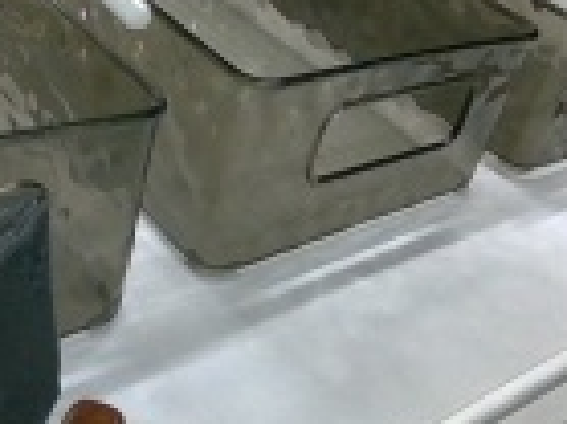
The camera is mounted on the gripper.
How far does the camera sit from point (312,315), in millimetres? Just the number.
297
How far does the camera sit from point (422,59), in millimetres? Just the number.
298
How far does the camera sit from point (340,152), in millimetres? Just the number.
379
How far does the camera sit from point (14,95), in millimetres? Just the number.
296
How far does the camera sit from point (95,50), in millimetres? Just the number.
252
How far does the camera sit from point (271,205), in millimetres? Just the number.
296
